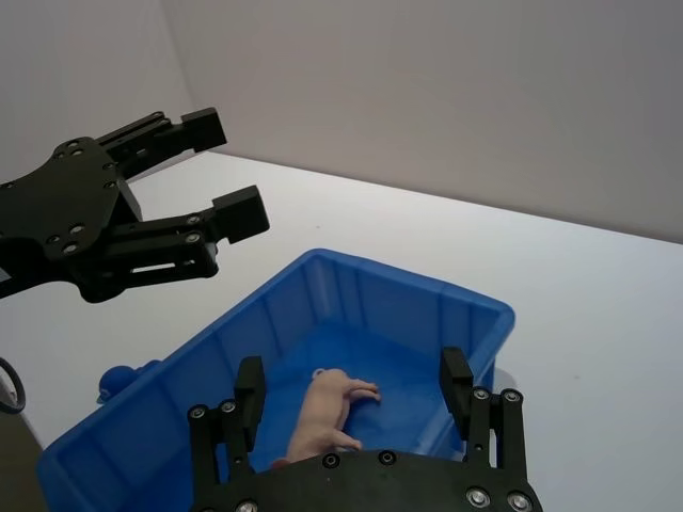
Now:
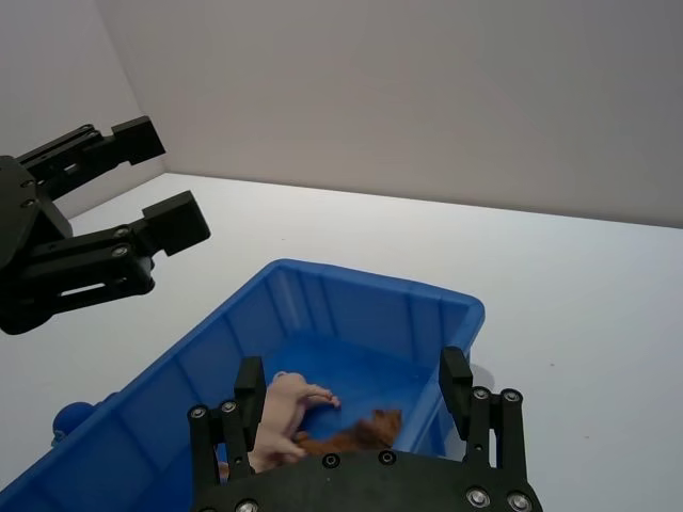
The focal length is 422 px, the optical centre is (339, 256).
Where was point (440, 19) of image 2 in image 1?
[496, 20]
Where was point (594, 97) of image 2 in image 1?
[651, 109]
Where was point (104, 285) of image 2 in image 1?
[173, 265]
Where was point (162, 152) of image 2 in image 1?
[224, 142]
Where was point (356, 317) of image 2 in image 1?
[387, 311]
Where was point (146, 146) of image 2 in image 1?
[210, 137]
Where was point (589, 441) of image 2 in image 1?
[609, 455]
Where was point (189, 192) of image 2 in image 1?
[255, 186]
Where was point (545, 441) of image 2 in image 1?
[565, 450]
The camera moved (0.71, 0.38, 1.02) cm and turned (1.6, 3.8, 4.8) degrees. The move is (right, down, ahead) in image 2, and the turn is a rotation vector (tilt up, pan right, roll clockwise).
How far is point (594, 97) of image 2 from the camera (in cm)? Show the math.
Match in image 1: (651, 109)
Lens distortion: small
With the camera's turn undone = (651, 109) rotated by (-1.6, -3.8, -4.8) degrees = (595, 105)
Shift in y = 105 - 97 = 8 px, too small to triangulate
Estimated depth: about 38.9 cm
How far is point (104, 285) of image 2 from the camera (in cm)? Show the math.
Match in image 1: (173, 265)
Lens distortion: small
With the camera's turn undone = (173, 265) rotated by (-1.6, -3.8, -4.8) degrees = (141, 293)
Shift in x = 141 - 104 = 37 px
Pixels from centre = 141 - 339 = -198 px
Depth = (focal length * move right - pixels from centre * move ahead) / shift = (422 * 0.71 - (-198) * 1.02) / 37 = (299.62 - (-201.96)) / 37 = 501.58 / 37 = 13.6 cm
